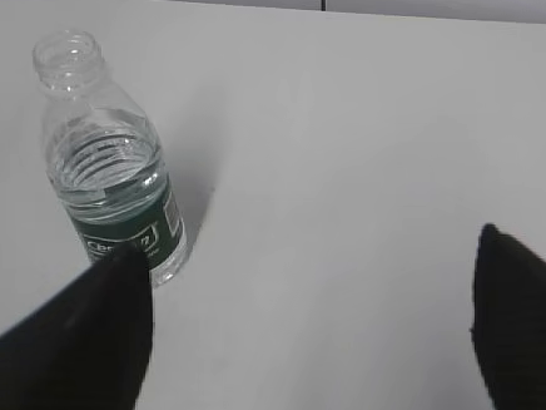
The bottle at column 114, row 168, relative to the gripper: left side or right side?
Left

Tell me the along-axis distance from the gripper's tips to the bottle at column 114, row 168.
Approximately 18.6 cm

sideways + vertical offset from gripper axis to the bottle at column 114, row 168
Left 9.9 cm, down 7.2 cm

